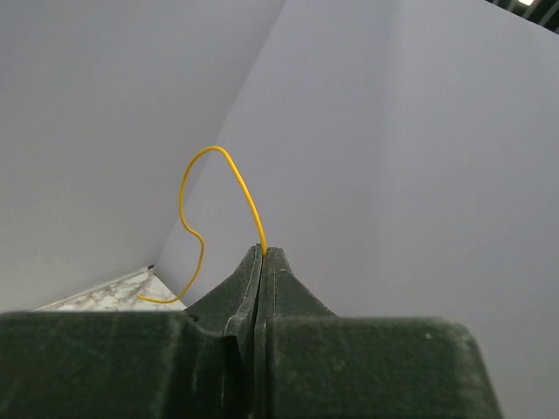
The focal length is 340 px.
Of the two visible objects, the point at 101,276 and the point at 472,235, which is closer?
the point at 472,235

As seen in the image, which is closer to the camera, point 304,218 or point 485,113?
point 485,113

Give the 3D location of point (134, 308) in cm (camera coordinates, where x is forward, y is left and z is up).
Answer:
(86.0, 37.4, -24.0)

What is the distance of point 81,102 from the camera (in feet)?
1.73

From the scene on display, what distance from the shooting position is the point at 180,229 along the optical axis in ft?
3.21

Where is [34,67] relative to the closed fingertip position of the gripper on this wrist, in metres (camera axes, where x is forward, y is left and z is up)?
(0.296, 0.319, 0.211)

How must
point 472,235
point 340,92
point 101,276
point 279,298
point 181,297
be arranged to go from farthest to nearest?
point 181,297
point 101,276
point 340,92
point 472,235
point 279,298

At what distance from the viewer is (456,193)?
64.8 centimetres

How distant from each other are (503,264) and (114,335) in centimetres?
74.3

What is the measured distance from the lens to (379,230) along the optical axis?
0.73m

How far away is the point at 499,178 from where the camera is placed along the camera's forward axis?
24.17 inches

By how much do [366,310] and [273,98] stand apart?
0.53 metres

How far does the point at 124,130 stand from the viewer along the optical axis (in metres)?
0.62

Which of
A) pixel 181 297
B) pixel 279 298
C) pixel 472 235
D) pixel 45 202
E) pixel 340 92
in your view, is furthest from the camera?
pixel 181 297

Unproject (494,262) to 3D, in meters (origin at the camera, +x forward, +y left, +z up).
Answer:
(0.639, -0.402, -0.092)

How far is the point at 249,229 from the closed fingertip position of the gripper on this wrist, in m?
0.73

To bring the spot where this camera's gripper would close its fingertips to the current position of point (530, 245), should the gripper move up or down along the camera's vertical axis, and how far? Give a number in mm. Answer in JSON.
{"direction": "down", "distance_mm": 39}

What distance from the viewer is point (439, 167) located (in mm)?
653

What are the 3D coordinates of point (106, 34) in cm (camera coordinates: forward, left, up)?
(49.1, 25.5, 26.0)

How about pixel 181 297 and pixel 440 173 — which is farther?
pixel 181 297

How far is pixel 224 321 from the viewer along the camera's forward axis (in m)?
0.07

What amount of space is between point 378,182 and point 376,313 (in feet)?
0.96

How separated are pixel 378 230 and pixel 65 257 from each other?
66.3 cm

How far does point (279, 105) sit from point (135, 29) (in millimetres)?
338

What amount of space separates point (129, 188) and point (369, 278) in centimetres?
55.9

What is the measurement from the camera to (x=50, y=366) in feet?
0.10

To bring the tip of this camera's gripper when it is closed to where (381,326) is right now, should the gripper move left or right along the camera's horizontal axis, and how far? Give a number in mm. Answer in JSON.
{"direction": "right", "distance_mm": 16}
